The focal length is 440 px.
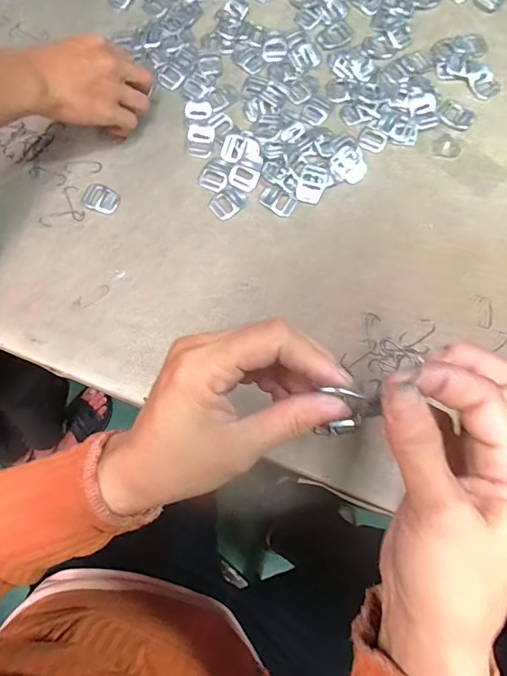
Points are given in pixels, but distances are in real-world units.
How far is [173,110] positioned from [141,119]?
0.04m

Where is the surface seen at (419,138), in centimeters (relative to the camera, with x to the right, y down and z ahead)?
(18.4, -22.0, 52.4)

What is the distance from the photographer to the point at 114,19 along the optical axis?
0.55 meters

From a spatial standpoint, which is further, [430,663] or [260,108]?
[260,108]

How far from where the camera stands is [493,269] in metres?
0.48

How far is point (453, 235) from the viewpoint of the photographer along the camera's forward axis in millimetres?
494

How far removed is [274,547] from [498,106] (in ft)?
3.04

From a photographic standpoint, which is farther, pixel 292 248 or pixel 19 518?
pixel 292 248

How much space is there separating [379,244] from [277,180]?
128mm

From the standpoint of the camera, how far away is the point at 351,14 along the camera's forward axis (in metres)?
0.57

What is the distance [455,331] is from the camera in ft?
1.51

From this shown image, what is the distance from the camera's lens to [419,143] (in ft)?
1.72

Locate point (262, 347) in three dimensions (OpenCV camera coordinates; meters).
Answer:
(0.004, 0.005, 0.185)

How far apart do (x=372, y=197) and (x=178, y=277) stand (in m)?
0.23

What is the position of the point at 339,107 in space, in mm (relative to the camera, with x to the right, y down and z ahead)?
(96, -259, 530)

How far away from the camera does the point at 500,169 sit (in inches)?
20.55

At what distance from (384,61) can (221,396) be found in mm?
523

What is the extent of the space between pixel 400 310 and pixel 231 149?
0.25 metres

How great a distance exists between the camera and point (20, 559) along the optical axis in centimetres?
22.4

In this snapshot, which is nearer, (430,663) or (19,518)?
(430,663)

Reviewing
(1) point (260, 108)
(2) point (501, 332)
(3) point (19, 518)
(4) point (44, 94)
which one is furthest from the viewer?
(1) point (260, 108)

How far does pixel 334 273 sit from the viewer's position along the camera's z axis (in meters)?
0.47

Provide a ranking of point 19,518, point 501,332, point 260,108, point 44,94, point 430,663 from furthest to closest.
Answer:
point 260,108 > point 501,332 > point 44,94 > point 19,518 > point 430,663
